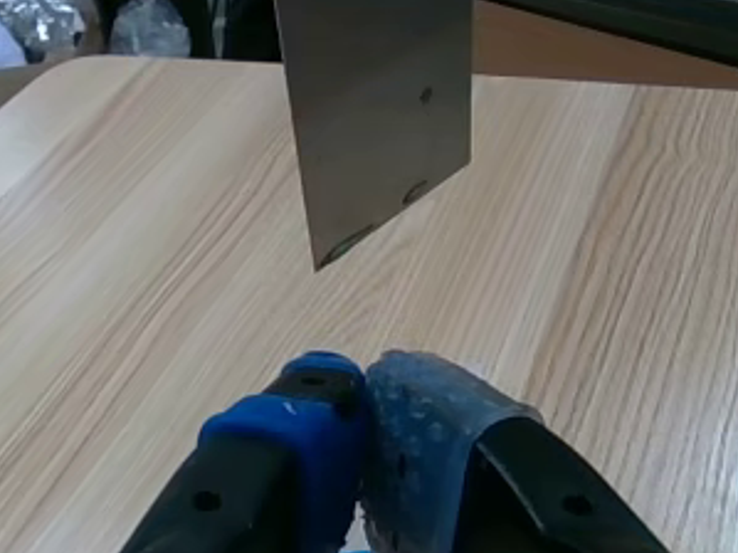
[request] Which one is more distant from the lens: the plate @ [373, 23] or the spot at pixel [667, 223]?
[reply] The more distant is the spot at pixel [667, 223].
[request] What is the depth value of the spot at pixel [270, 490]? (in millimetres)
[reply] I'd say 94 millimetres.
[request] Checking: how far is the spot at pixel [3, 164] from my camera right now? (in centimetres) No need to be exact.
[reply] 60 centimetres from the camera.
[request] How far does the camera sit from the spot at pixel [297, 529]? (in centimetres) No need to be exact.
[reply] About 10 centimetres.
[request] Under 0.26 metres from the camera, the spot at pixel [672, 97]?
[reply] No
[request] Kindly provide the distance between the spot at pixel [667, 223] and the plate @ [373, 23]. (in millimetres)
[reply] About 346 millimetres.
